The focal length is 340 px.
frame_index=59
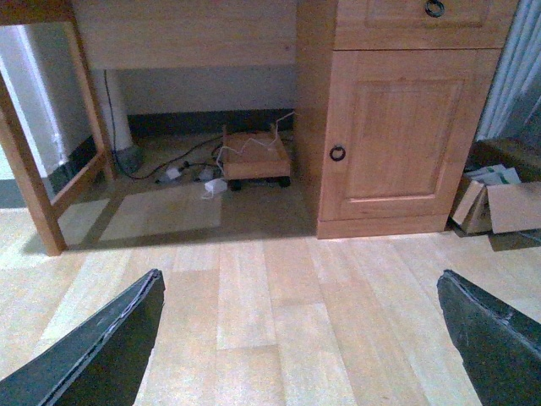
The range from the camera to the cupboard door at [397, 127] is 885 millimetres.
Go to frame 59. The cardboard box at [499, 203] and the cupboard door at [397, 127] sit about 382 millimetres from each other.
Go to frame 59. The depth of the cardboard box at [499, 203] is 953 millimetres.
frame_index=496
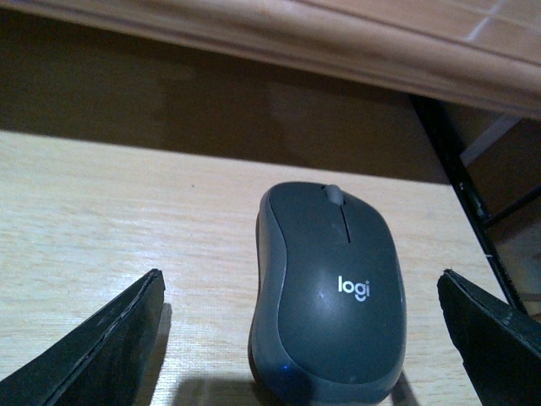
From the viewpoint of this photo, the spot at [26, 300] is 118 millimetres away.
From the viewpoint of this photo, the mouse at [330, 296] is 110 millimetres away.
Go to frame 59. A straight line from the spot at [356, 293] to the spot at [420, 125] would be 474 millimetres long.
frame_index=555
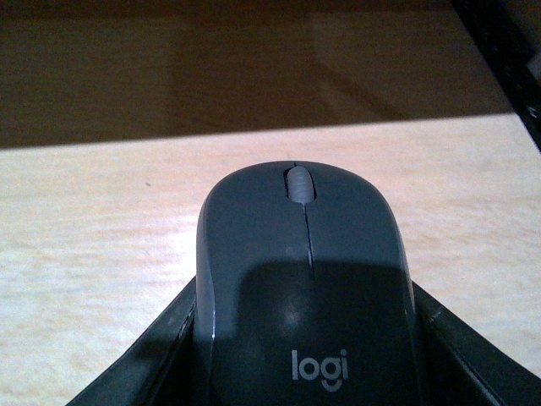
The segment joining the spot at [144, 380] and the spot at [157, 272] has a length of 63 millimetres.
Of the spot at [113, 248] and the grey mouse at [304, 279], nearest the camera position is the grey mouse at [304, 279].
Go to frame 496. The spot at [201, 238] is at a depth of 150 millimetres.
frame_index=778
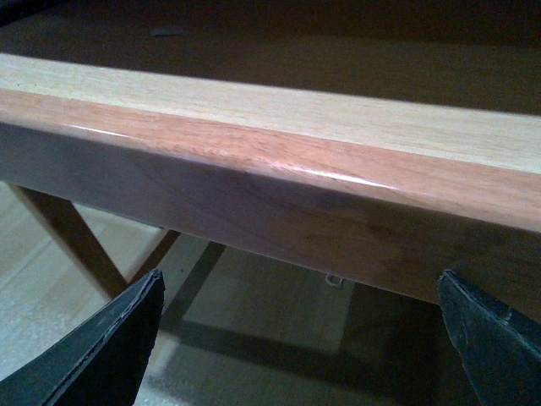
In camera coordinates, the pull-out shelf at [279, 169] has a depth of 99 millimetres.
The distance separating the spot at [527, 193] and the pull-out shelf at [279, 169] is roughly 66 millimetres.
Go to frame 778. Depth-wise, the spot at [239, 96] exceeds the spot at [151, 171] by 44 millimetres.
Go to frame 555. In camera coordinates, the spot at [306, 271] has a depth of 77 millimetres.
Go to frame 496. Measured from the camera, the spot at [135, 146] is 171 millimetres away.
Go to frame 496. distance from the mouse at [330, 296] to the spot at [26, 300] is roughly 106 millimetres
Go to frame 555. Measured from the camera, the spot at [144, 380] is 61 millimetres away.
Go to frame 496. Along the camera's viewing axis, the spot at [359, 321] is 108 millimetres out.
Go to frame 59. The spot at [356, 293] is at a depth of 844 millimetres.
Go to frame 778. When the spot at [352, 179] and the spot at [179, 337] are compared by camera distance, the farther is the spot at [179, 337].
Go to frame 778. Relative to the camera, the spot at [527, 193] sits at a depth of 87 millimetres.
